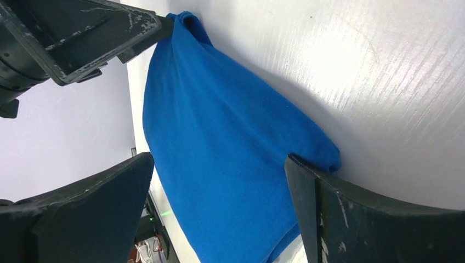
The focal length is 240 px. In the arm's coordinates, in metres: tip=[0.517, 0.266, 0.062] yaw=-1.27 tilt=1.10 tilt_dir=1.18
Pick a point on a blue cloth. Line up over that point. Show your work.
Blue cloth: pixel (225, 128)
Spot straight below the gripper: (259, 148)
Offset right in the picture ≈ -0.040 m
Offset up in the picture ≈ 0.007 m
Picture right, in the arm's axes = (cos(yaw), sin(yaw)) = (cos(-1.27), sin(-1.27)) = (0.296, -0.955)
Picture up, in the arm's axes = (-sin(yaw), cos(yaw)) = (0.955, 0.296)
Move = offset right * picture right + offset up * picture up = -0.040 * (0.296, -0.955) + 0.007 * (0.955, 0.296) = (-0.005, 0.040) m
Target = tip + move = (0.517, 0.266) + (-0.005, 0.040) = (0.512, 0.306) m
Length of the move = sqrt((-0.005)^2 + 0.040^2) = 0.040 m
Lined up to begin with (within 0.02 m)? 0.040 >= 0.02, so no
